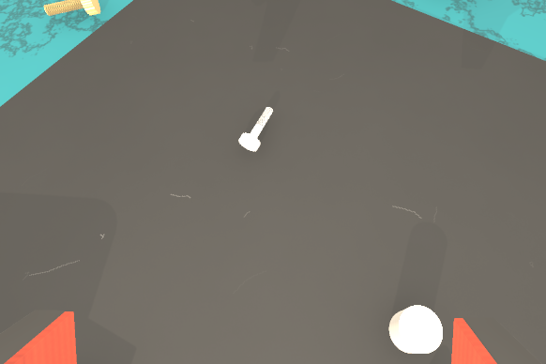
**Question:** How far left/right must the TCP travel to sit in line with the cap at (416, 330)? No need to be exact.
**Answer:** right by 56 mm

**Question:** How far left/right must the TCP travel to sit in line with the bolt at (251, 138)? No need to be exact.
**Answer:** left by 19 mm

**Question:** How far left/right must the TCP travel to sit in line with the bolt at (74, 5)? No need to be exact.
**Answer:** left by 157 mm

**Question:** How far left/right must the TCP travel to sit in line with point (327, 115)? No need to be exact.
**Answer:** right by 25 mm

**Question:** How far left/right must the TCP travel to sit in line with point (150, 69)? No need to be exact.
**Answer:** left by 93 mm

**Question:** What forward distance along the gripper's pointing direction separates the fingertips from the cap at (416, 330)? No need to be exact.
**Answer:** 52 mm

